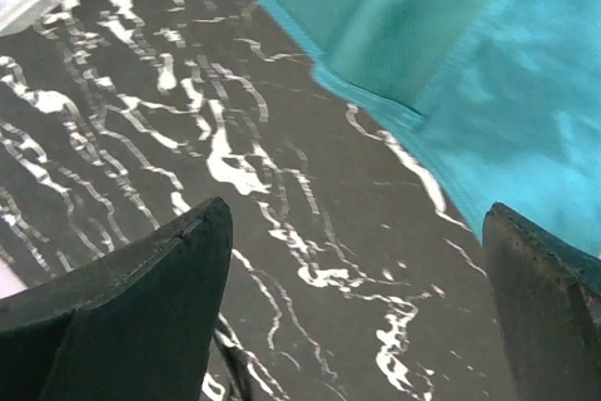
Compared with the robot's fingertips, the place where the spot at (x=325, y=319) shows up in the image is lower.
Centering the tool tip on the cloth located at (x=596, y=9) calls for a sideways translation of 9.2 cm right.
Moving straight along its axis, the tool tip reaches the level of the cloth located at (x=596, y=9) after 9.0 cm.
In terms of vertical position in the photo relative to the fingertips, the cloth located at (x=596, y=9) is further up.
